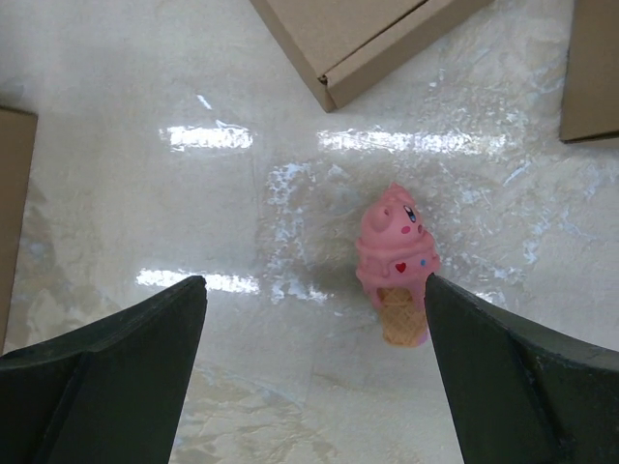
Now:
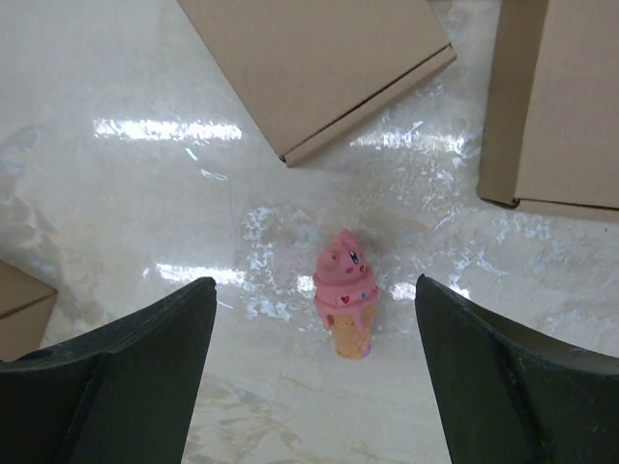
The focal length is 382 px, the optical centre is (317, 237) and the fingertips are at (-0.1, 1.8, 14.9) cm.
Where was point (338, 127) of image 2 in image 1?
[397, 31]
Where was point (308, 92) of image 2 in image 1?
out of view
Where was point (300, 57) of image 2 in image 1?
out of view
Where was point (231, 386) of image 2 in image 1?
[252, 385]
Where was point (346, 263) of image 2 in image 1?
[401, 220]
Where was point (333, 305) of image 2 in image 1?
[384, 276]
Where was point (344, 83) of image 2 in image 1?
out of view
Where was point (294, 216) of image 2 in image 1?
[329, 173]
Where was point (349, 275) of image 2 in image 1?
[405, 236]
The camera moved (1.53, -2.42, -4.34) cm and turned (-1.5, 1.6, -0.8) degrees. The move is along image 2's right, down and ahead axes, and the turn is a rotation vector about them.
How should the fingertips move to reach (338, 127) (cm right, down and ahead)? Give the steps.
In image 1: (397, 31)
Lens distortion: small
Corrected for the turn = (397, 31) rotated by (1.5, -1.6, 0.8) degrees = (390, 20)
Parallax in y = 20 − 127 = -107 px
Pixels from centre = 20 − 237 = -217 px
Depth = (focal length × move down − pixels from centre × move ahead) / parallax = (382 × (-2.42) − (-217) × (-4.34)) / (-107) = (-924.44 − 941.78) / (-107) = -1866.22 / (-107) = 17.4 cm
Right of the camera = (x − centre x) × depth / focal length = (338 − 317) × 17.4 / 382 = 1.0 cm
Down from the camera = (y − centre y) × depth / focal length = (127 − 237) × 17.4 / 382 = -5.0 cm
Offset = (right, down, depth) − fingertips = (1.0, -5.0, 17.4) − (-0.1, 1.8, 14.9) = (1.1, -6.8, 2.5) cm
If I closed now, would that point be between the fingertips? no
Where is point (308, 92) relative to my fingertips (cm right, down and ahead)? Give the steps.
In image 1: out of view, so can't triangulate
Estimated depth ≈ 17.2 cm
Right of the camera = (x − centre x) × depth / focal length = (308 − 317) × 17.2 / 382 = -0.4 cm
Down from the camera = (y − centre y) × depth / focal length = (92 − 237) × 17.2 / 382 = -6.5 cm
Offset = (right, down, depth) − fingertips = (-0.4, -6.5, 17.2) − (-0.1, 1.8, 14.9) = (-0.3, -8.3, 2.3) cm
If I closed now, would that point be between the fingertips? no
